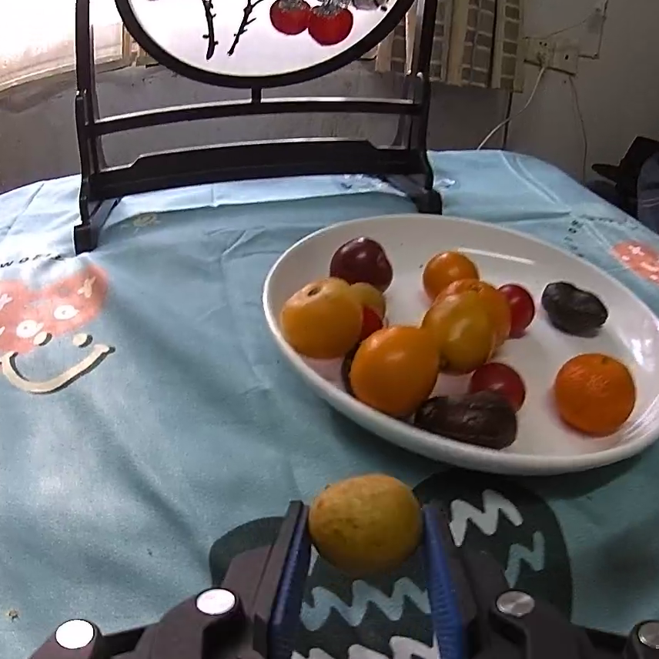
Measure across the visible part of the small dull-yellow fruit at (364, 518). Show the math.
Real span ~ 2.6 cm
Edges: (356, 475), (375, 574)
Apparent span = sqrt((375 - 356)**2 + (574 - 475)**2) = 101 px
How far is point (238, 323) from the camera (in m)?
0.287
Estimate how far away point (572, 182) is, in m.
0.568
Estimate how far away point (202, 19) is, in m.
0.328
